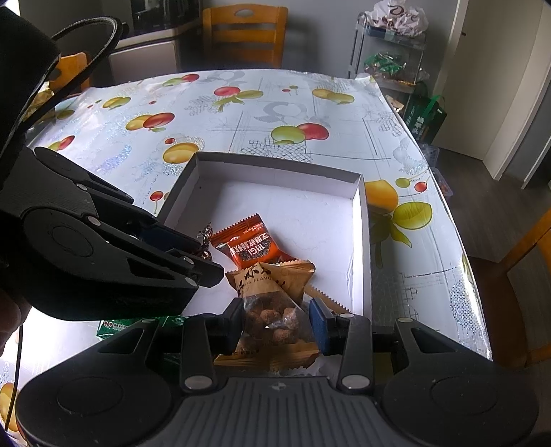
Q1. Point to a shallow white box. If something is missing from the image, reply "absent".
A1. x=359, y=223

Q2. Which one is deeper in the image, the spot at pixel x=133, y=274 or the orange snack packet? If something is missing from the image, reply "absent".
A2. the orange snack packet

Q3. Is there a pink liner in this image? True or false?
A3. false

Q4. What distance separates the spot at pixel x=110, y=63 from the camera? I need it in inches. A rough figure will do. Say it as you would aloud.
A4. thirty-eight inches

